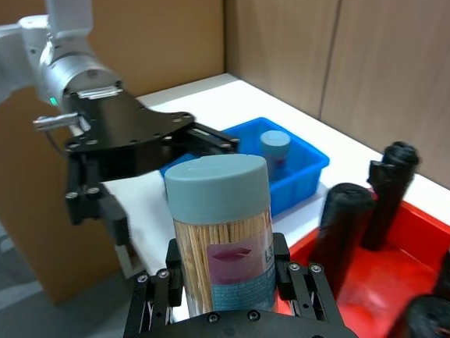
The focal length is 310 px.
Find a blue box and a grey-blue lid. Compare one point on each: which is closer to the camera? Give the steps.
Blue box: at (296, 185), depth ~ 48.1 cm
Grey-blue lid: at (220, 189), depth ~ 11.7 cm
Comparison: 11.7 < 48.1
Answer: grey-blue lid
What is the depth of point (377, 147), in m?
0.626
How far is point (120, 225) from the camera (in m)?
0.139
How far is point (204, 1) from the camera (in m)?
0.814
